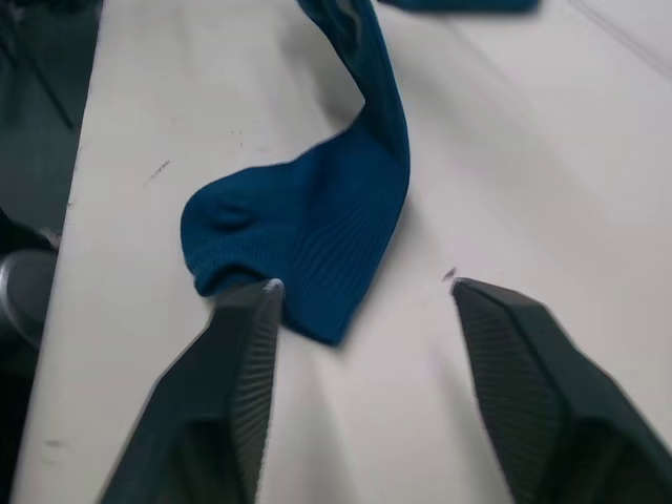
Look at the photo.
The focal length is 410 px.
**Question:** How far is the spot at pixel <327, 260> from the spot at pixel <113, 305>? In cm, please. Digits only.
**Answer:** 9

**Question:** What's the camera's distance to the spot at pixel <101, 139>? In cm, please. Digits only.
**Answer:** 23

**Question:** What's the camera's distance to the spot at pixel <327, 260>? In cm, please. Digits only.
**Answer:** 16

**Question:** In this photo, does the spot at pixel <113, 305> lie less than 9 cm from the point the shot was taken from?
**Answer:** no

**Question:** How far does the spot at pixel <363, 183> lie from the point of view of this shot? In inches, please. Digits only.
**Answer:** 7

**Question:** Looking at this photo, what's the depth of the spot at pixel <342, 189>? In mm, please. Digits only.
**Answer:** 182

